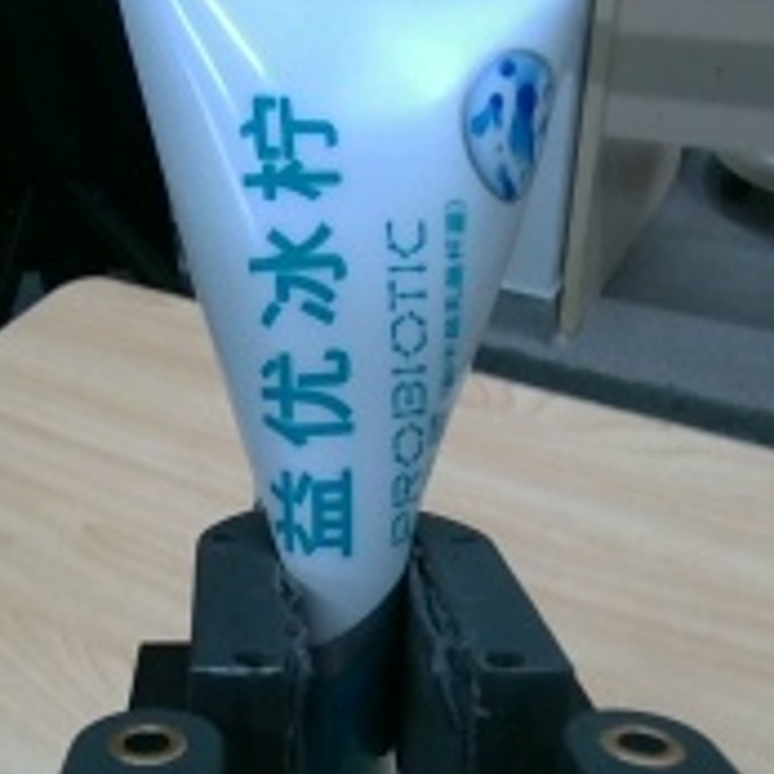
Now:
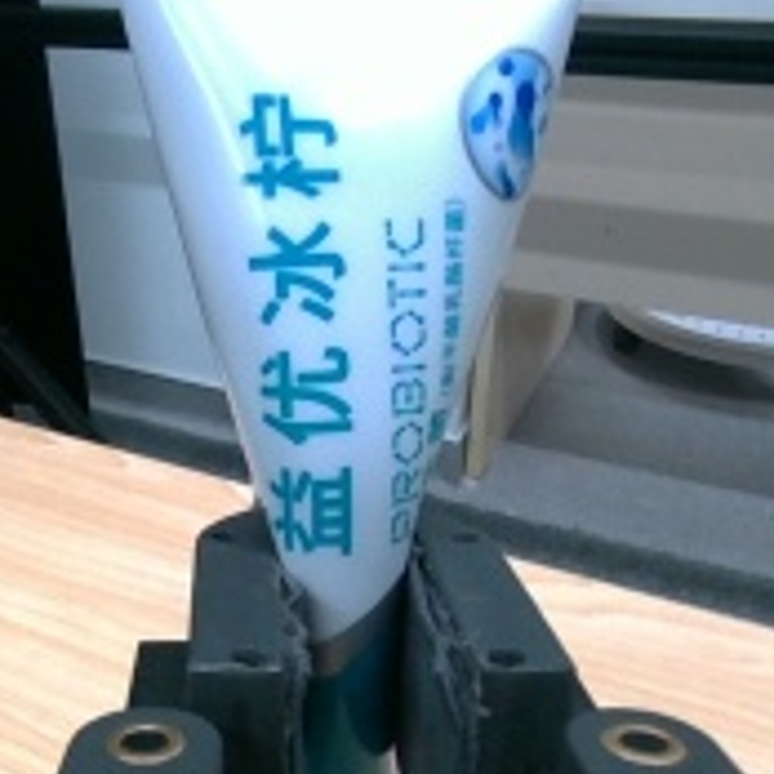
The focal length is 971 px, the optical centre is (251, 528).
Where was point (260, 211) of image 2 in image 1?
moved
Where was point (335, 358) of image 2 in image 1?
moved
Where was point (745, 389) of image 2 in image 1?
out of view
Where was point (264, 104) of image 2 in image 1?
moved
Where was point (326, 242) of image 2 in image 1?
moved
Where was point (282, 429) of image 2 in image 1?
moved
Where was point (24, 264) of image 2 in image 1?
[115, 126]
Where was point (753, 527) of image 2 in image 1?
out of view
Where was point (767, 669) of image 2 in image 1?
out of view
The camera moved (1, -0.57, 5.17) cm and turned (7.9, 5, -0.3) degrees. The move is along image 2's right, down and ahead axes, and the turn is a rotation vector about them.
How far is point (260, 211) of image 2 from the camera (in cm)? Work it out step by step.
Match in image 1: it moved, so can't triangulate
Depth by eye ≈ 7.7 cm
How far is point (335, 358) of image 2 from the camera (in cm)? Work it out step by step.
Match in image 1: it moved, so can't triangulate
Depth by eye ≈ 8.1 cm
